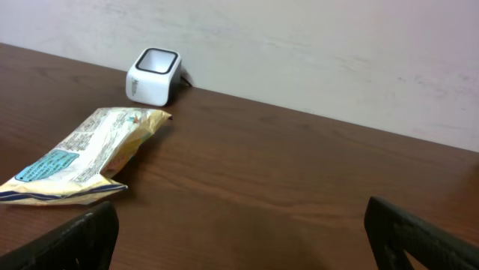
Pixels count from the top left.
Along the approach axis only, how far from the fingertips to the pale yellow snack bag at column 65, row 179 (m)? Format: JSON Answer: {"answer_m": 0.132}
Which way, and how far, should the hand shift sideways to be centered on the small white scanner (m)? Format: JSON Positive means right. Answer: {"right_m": -0.169}
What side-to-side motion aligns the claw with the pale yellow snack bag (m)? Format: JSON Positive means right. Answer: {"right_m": -0.177}
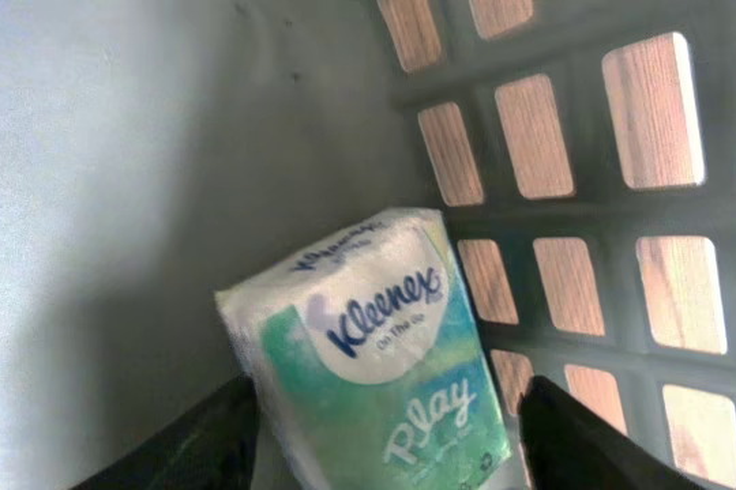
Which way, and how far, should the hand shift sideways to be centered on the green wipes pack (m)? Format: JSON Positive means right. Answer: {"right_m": -0.006}
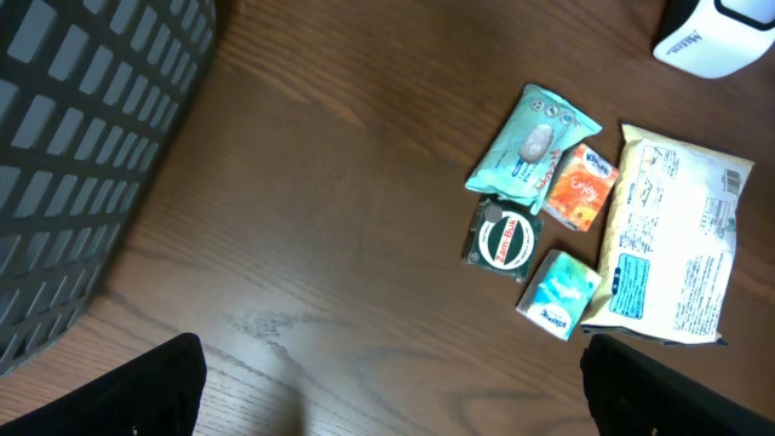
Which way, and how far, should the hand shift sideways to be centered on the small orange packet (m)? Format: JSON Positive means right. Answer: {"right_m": 0.192}
